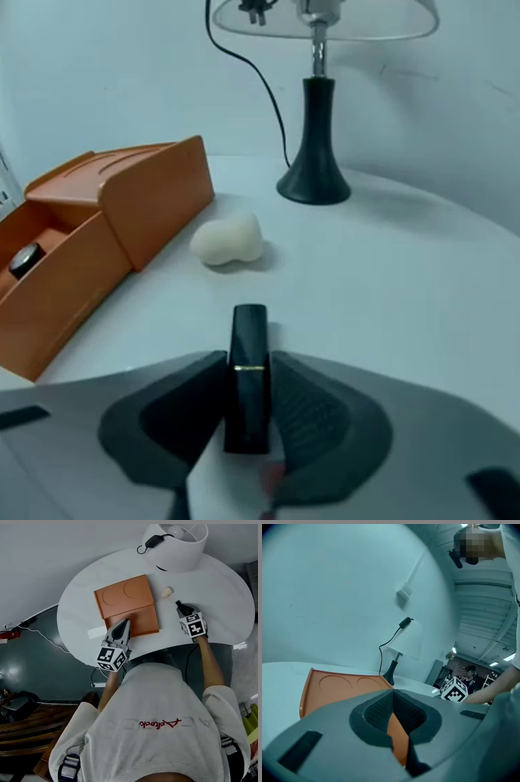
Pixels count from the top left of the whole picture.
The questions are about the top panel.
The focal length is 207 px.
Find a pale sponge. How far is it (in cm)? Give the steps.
Pixel: (226, 238)
Opposite edges: (189, 247), (261, 234)
Span in pixels = √((261 − 189)² + (247 − 234)²) = 73 px
True span ≈ 5.8 cm
Distance = focal length × true span / span in pixels = 207 × 5.8 / 73 = 16.4 cm
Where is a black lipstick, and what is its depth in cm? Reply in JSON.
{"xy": [246, 368], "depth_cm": 10.1}
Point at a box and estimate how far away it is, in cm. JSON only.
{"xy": [69, 249], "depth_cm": 11.4}
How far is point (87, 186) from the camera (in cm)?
16.9
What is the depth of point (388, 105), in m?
0.243
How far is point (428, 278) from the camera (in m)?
0.139
